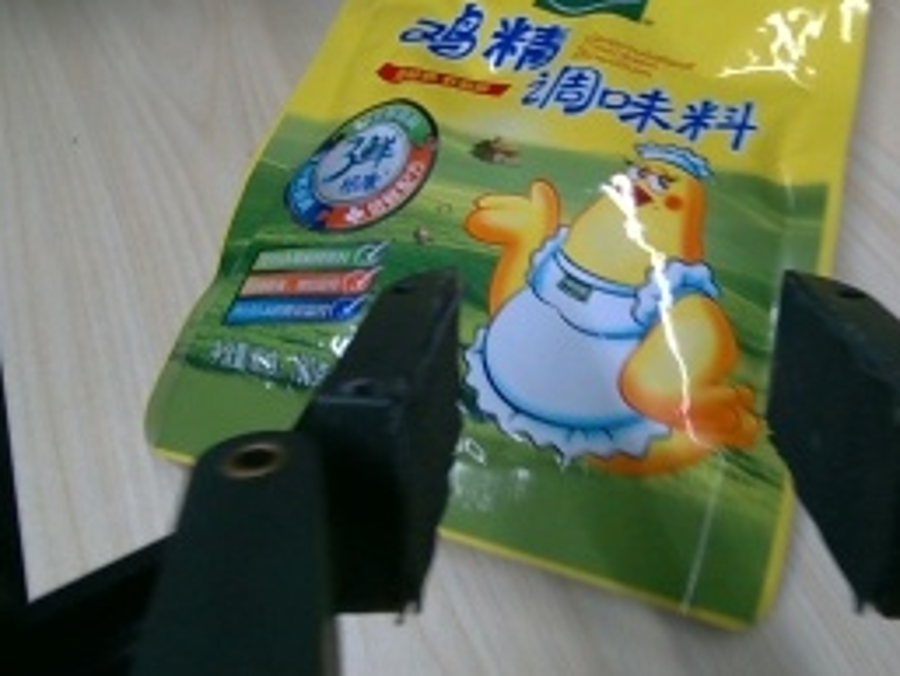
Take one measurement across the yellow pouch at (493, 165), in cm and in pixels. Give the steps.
Real size ≈ 15.0 cm
Edges: (290, 104), (829, 268)
Apparent size = √((829 - 290)² + (268 - 104)²) = 563 px
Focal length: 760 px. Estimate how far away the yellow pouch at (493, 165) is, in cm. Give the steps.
Depth = focal length × real size / apparent size = 760 × 15.0 / 563 = 20.2 cm
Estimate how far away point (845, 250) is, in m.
0.186
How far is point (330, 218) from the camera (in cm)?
18.0
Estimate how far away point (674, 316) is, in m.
0.158
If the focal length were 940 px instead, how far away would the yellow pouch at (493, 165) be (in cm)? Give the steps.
Depth = focal length × real size / apparent size = 940 × 15.0 / 563 = 25.0 cm
